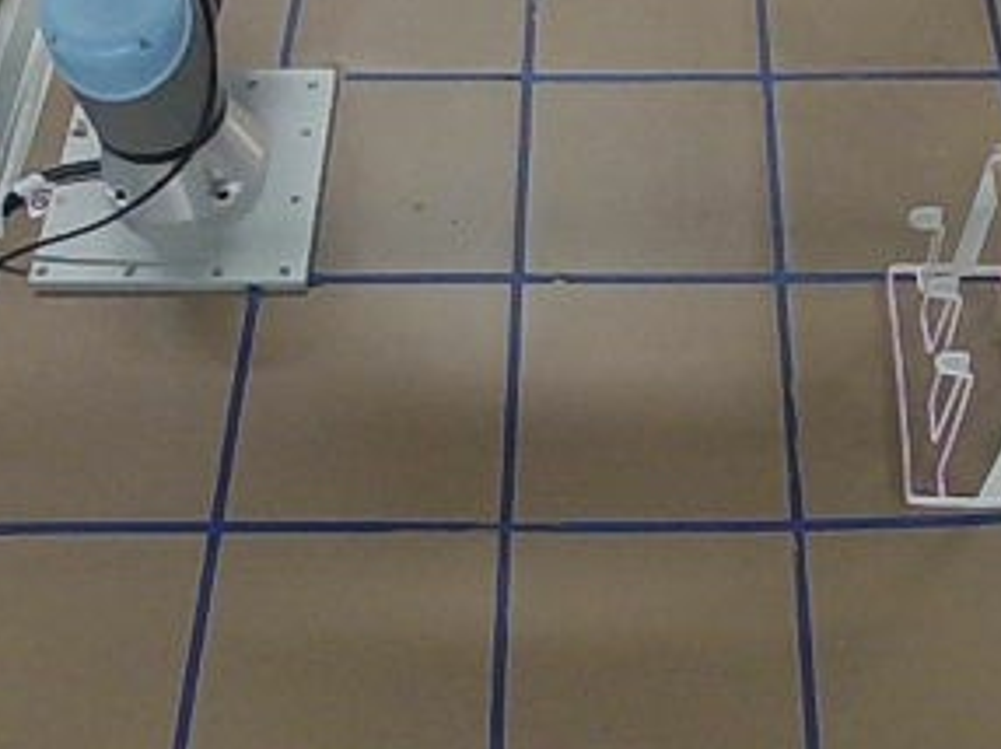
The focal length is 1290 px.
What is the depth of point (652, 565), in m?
1.046
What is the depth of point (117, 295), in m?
1.175
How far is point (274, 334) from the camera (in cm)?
115.4
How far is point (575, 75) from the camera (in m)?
1.298
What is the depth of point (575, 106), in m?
1.276
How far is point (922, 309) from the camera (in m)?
1.157
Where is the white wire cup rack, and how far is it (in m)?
(985, 400), 1.115 m
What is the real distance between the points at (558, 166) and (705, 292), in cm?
19.8
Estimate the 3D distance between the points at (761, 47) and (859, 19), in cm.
11.1
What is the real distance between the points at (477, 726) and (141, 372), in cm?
43.9
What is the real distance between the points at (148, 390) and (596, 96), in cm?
50.6
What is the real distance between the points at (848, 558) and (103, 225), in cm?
73.3
